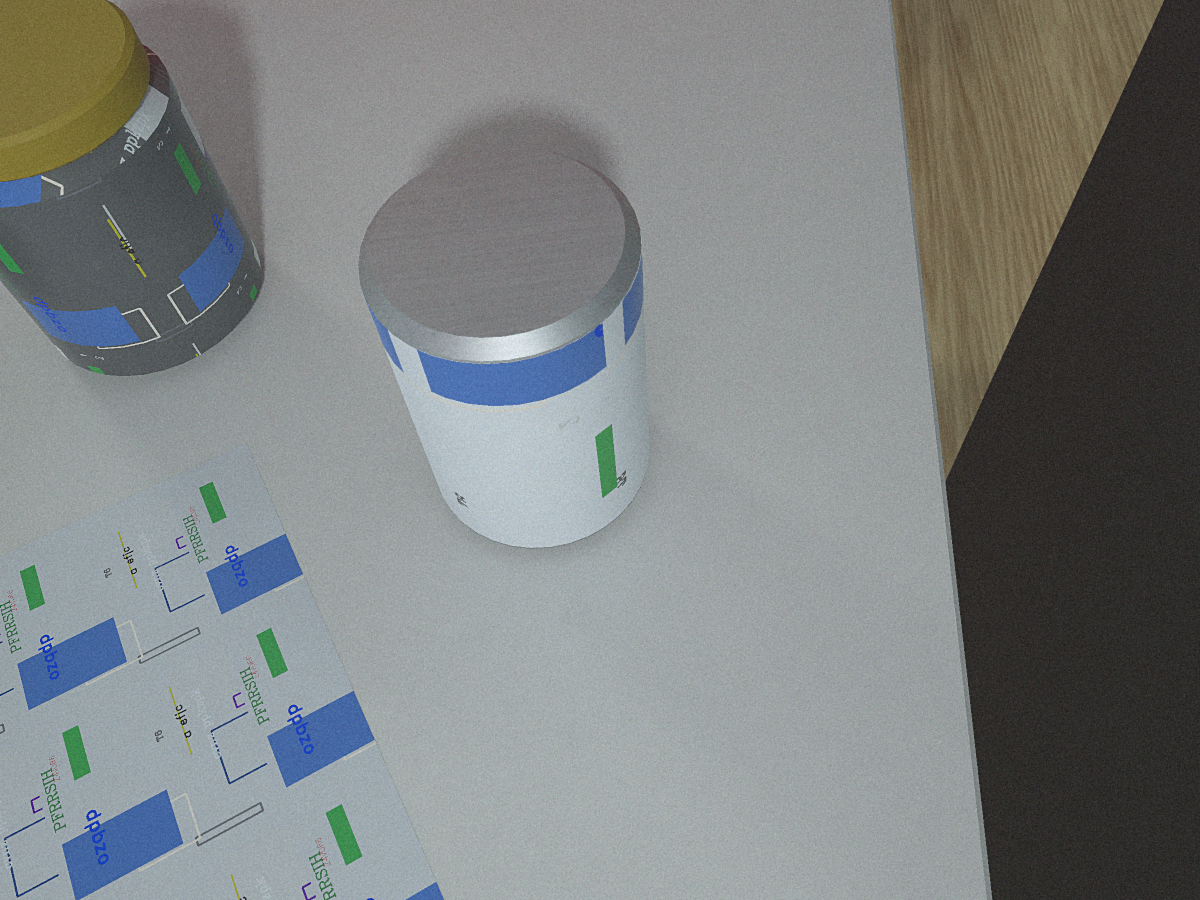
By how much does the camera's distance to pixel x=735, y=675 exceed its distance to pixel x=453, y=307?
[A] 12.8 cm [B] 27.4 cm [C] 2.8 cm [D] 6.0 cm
D

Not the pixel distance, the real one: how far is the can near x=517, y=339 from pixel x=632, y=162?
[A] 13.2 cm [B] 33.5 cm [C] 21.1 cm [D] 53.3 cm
C

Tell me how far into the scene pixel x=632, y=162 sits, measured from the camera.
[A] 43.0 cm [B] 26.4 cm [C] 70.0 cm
A

